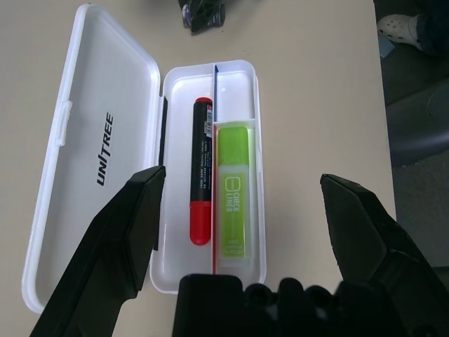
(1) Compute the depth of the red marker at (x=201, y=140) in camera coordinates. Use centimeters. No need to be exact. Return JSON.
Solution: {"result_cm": 23}
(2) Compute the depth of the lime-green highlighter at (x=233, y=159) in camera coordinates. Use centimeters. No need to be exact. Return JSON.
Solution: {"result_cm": 22}
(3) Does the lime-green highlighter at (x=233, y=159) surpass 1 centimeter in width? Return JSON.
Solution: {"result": true}
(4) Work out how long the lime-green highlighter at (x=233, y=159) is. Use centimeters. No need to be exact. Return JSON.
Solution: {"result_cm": 11}
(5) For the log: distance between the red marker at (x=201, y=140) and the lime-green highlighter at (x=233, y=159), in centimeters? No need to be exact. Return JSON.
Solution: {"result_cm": 3}
